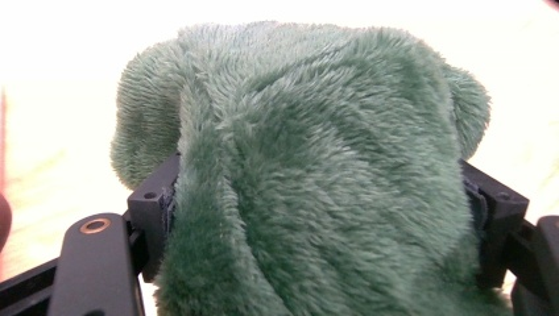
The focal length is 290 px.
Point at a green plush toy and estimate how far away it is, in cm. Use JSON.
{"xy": [310, 171], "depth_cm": 6.5}
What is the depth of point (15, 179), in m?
0.155
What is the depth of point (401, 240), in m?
0.063
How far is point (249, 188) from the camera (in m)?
0.065
